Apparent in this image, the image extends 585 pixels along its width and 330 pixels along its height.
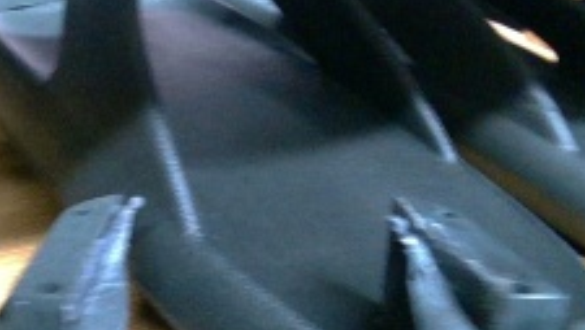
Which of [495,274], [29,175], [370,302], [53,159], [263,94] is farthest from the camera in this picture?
[263,94]

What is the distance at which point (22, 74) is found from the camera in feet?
0.503

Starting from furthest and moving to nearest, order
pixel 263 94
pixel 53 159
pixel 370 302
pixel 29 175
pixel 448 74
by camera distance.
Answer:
pixel 448 74 > pixel 263 94 > pixel 29 175 > pixel 53 159 > pixel 370 302

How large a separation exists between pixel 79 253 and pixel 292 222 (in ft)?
0.155

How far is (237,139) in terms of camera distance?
0.484 feet

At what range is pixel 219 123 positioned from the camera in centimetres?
15.7

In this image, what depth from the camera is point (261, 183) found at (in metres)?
0.124

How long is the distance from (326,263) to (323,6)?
12.8 cm

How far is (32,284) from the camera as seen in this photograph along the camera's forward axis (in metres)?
0.065

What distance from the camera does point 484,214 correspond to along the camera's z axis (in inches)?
5.42

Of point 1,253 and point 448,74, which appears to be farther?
point 448,74

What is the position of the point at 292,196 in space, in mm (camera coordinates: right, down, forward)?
(0, 7, 121)

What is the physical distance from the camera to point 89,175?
0.354ft

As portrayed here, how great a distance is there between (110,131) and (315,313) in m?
0.053

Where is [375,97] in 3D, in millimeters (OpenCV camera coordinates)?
(27, -22, 196)

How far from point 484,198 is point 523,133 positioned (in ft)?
0.171

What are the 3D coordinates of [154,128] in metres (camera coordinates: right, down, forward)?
(-0.024, -0.006, 0.098)

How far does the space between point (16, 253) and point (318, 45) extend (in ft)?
0.420

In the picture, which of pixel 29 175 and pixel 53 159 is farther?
pixel 29 175

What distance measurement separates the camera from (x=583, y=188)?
176 mm

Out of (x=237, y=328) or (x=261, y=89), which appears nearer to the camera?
(x=237, y=328)

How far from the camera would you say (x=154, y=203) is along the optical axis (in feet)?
0.311
